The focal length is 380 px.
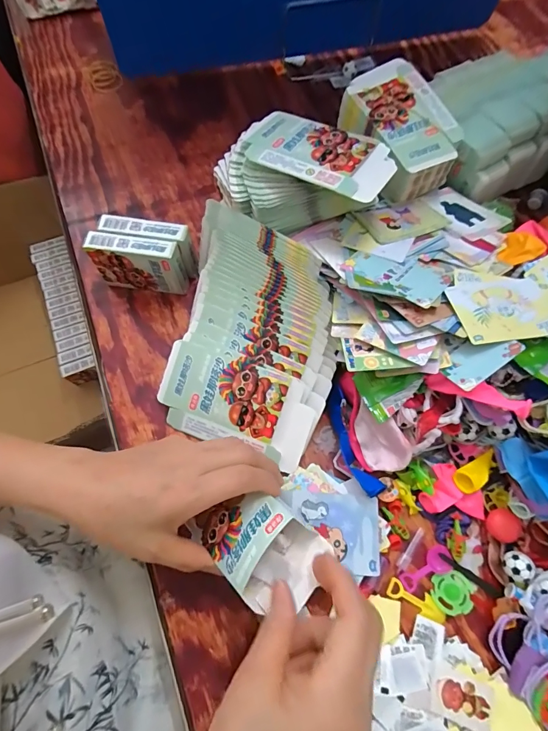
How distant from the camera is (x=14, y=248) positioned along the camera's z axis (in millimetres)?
742

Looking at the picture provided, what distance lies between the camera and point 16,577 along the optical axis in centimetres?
26.2

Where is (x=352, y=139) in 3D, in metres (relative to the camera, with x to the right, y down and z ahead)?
(0.075, -0.216, 0.368)

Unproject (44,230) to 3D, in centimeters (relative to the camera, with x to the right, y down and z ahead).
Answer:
(-43.8, -25.8, 73.5)

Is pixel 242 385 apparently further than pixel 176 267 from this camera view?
No

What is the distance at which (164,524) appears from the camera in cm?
26.5

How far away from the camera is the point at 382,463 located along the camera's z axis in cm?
33.8

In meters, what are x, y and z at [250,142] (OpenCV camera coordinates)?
(-0.023, -0.216, 0.374)

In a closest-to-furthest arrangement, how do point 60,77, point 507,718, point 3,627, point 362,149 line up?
point 3,627 → point 507,718 → point 362,149 → point 60,77

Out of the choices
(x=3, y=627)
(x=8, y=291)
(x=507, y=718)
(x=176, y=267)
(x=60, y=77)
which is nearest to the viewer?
(x=3, y=627)

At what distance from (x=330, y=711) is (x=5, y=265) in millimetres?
887

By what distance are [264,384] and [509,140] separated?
0.38m

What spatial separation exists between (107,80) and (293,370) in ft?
1.86

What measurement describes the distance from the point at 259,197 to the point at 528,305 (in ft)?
0.86

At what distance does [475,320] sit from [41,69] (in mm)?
740

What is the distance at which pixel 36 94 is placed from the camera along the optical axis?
22.78 inches

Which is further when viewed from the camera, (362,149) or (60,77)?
(60,77)

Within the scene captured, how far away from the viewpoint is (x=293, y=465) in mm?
354

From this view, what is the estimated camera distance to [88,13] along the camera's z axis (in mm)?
647

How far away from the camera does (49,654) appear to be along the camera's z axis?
28.8cm

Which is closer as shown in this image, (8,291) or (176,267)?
(176,267)

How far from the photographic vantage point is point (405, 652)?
299 mm

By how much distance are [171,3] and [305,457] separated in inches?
22.61
